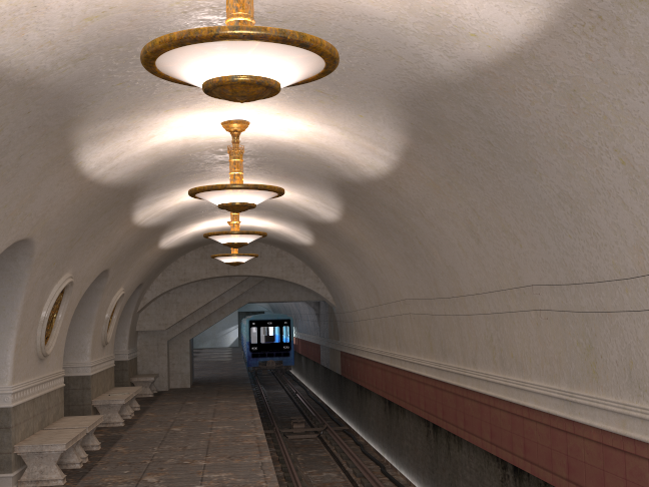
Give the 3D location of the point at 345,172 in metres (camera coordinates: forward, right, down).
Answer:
(11.01, 0.26, -0.87)

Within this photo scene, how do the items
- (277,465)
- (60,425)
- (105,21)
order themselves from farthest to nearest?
(277,465) > (60,425) > (105,21)

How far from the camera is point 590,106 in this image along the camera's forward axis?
5.29 m

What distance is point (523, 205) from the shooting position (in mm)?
7386

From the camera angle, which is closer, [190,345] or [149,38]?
[149,38]

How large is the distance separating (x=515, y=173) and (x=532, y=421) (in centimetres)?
296

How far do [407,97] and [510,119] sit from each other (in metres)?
1.14

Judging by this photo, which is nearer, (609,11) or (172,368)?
(609,11)

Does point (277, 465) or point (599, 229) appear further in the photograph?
point (277, 465)

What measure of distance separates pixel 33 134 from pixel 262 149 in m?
4.11

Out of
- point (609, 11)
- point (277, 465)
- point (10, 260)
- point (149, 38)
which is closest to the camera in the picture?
point (609, 11)

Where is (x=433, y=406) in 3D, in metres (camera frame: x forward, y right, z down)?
(13.21, 1.63, 2.44)

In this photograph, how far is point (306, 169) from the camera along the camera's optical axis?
1174 cm

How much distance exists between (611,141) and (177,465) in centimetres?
838

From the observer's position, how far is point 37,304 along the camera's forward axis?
11.4m

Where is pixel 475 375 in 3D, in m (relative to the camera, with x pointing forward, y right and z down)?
(10.76, 1.84, 1.61)

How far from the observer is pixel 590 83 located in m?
5.09

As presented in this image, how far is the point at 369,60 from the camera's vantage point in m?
6.71

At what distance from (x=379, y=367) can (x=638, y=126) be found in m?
13.5

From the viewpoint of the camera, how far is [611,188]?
5.80 m

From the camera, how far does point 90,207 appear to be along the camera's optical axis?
1085 cm

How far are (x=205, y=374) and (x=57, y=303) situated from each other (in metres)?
19.4

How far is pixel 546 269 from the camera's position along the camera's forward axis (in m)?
7.66
